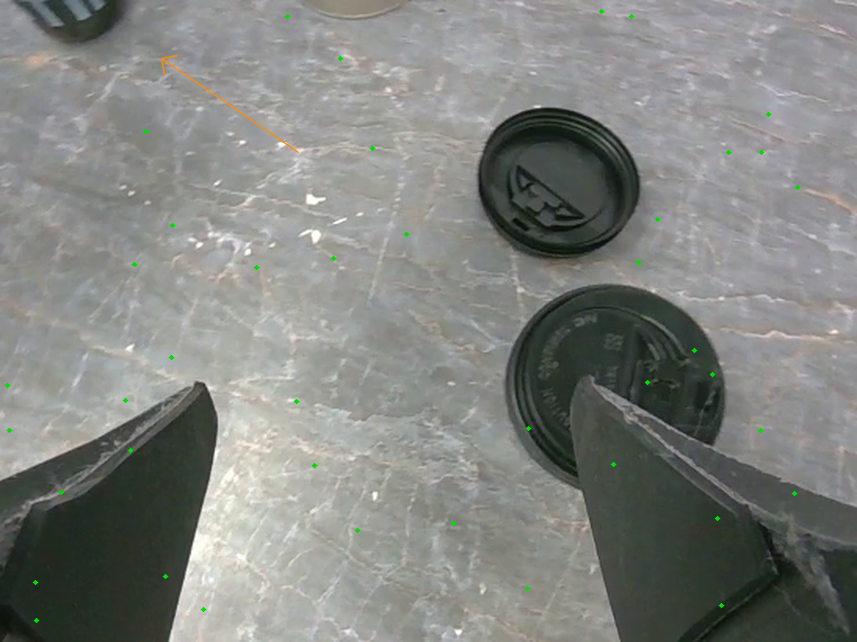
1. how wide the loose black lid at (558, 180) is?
The loose black lid at (558, 180): about 9.2 cm.
